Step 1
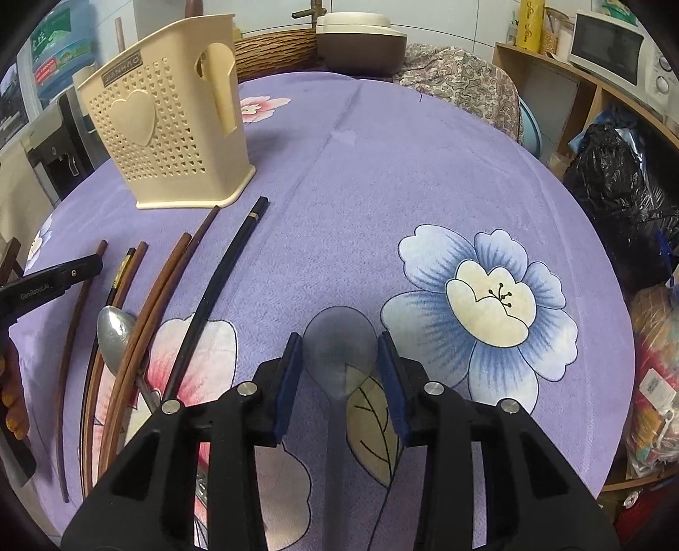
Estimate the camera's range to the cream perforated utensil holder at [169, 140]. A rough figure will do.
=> I'd estimate 15 centimeters.
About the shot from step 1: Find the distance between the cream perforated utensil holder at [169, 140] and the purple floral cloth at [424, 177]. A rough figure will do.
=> About 22 centimeters apart.
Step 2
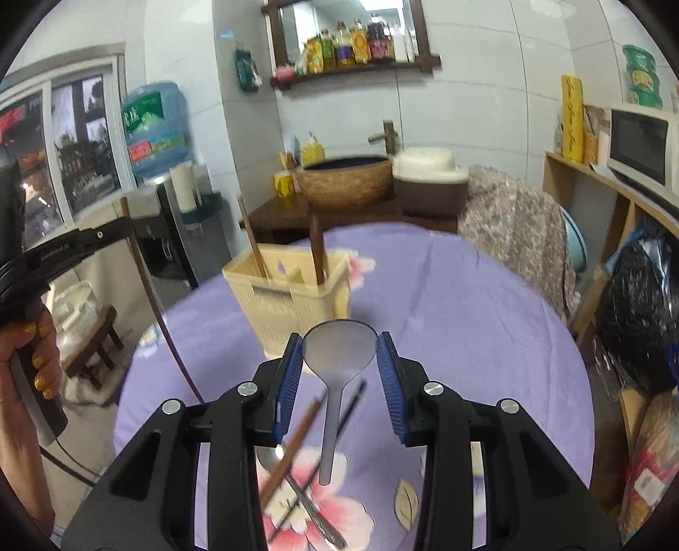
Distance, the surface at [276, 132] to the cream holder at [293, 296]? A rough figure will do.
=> Close to 115 centimeters.
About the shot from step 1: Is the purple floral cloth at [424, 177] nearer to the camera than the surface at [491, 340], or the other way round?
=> The surface at [491, 340] is the nearer one.
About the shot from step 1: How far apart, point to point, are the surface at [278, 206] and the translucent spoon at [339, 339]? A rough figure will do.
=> Just about 12 centimeters.
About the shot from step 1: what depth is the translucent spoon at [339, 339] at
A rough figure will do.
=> That's 13 centimeters.
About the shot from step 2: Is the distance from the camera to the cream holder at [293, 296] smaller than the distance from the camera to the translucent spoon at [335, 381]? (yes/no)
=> no
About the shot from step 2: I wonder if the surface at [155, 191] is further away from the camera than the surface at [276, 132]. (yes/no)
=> no
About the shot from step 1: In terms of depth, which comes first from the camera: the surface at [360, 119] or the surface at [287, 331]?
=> The surface at [287, 331] is closer.
